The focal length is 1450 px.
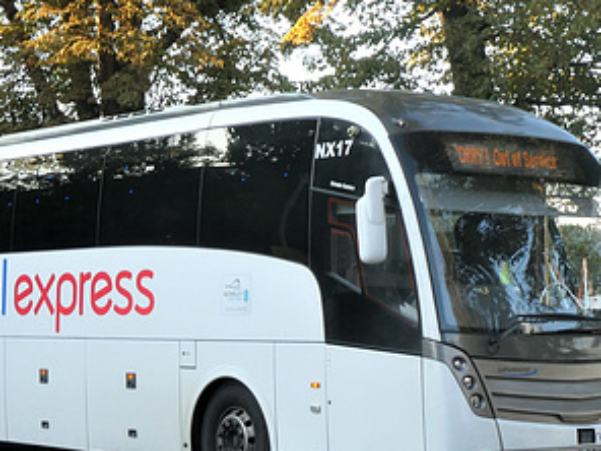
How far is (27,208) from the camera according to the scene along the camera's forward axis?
16.8 metres

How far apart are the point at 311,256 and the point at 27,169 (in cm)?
533

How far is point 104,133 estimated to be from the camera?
52.4 feet

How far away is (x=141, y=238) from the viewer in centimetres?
1501

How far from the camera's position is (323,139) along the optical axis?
13018 millimetres

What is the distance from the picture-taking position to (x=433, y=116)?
12.7 meters

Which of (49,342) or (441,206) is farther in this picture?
(49,342)

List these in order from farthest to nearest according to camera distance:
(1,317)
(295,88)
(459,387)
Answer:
(295,88) > (1,317) > (459,387)

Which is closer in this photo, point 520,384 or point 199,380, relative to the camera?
point 520,384

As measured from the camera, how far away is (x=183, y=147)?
48.3 ft

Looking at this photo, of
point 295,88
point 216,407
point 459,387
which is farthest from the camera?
point 295,88

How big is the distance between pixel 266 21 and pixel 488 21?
7.20 m

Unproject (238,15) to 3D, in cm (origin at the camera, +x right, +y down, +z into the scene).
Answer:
(-112, -380, 2619)

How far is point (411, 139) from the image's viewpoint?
12.4 m

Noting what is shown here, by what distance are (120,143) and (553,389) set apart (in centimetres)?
585

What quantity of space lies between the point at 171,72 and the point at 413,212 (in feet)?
41.7

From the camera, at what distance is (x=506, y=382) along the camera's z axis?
1180 cm

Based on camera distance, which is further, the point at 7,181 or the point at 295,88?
the point at 295,88

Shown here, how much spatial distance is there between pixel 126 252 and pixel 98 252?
0.55 metres

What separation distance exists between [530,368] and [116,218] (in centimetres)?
535

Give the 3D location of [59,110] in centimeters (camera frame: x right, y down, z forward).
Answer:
(-422, -201, 2527)

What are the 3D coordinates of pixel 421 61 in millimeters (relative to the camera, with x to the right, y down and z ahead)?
(1675, -2269, 20185)

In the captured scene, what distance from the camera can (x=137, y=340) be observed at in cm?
1499
